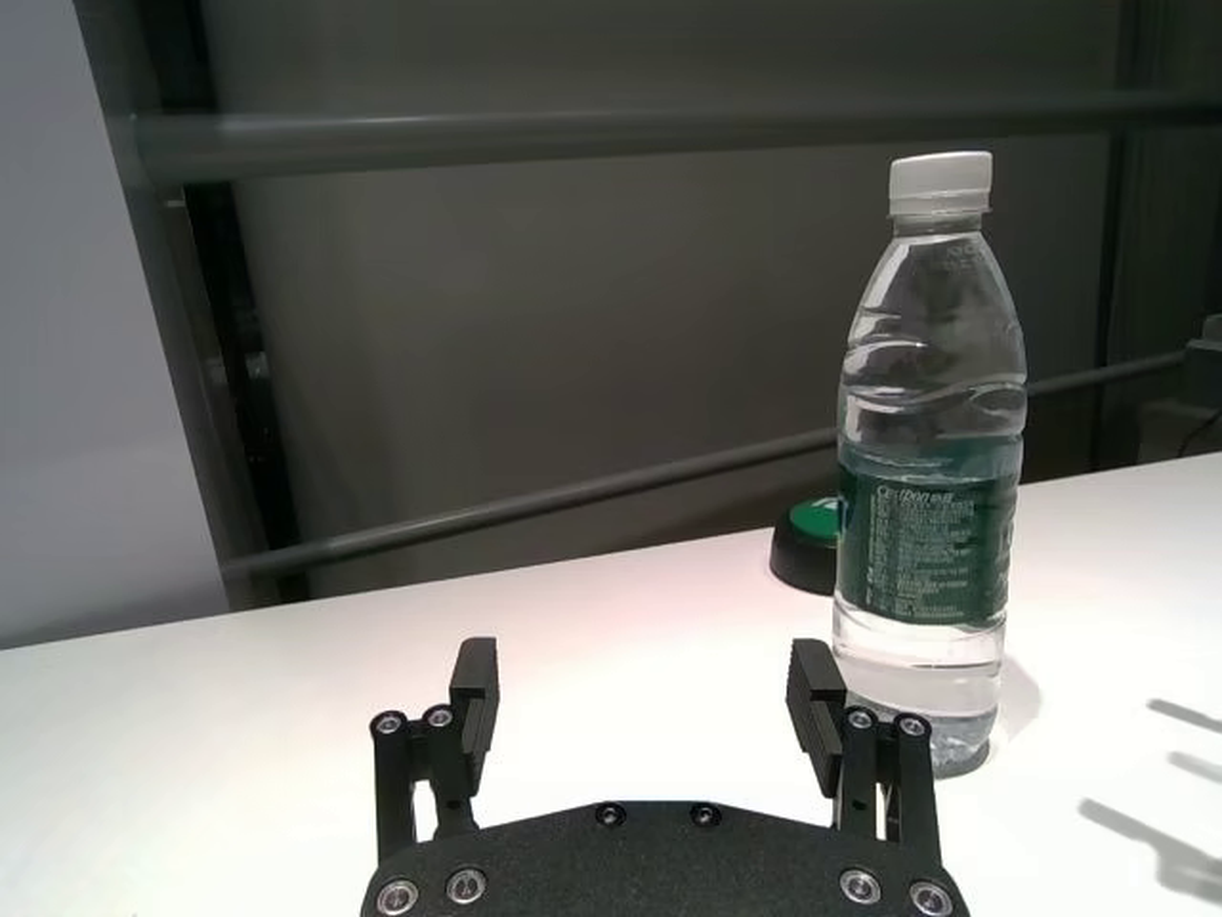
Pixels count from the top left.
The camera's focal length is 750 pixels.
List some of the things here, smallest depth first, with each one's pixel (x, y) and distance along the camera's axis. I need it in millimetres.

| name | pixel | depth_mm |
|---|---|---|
| clear plastic water bottle | [932, 404] | 243 |
| green and black button | [804, 539] | 436 |

